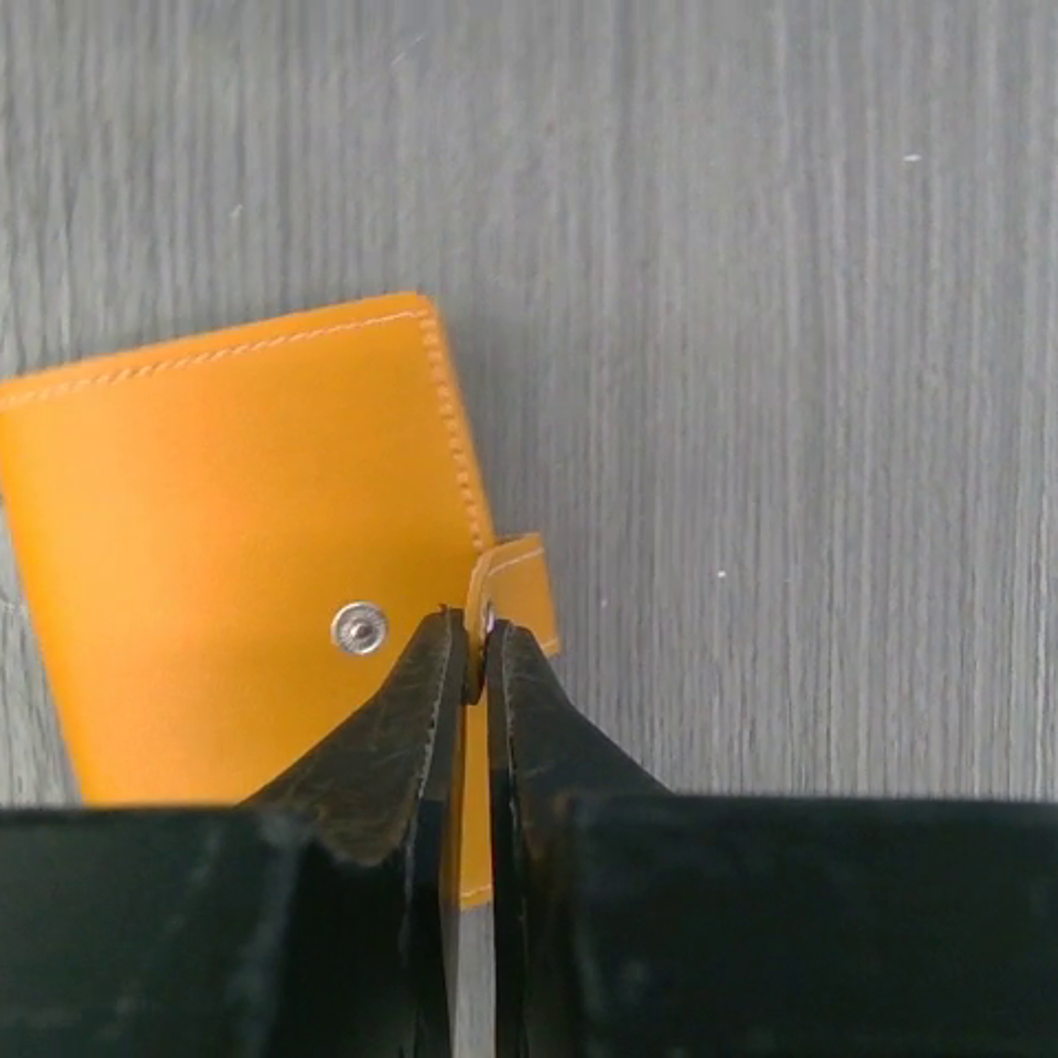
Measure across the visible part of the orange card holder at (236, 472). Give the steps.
Real size ≈ 7.4 cm
Edge pixels: (32, 614), (486, 496)
Size in the image = √((486 − 32)² + (614 − 496)²) = 469 px
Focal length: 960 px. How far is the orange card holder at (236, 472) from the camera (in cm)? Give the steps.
Distance from the camera = focal length × real size ÷ size in the image = 960 × 7.4 ÷ 469 = 15.1 cm
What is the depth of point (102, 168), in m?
0.161
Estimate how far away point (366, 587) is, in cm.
15.4
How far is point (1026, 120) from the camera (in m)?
0.206
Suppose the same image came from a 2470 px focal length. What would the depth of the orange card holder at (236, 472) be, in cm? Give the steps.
Distance from the camera = focal length × real size ÷ size in the image = 2470 × 7.4 ÷ 469 = 39.0 cm
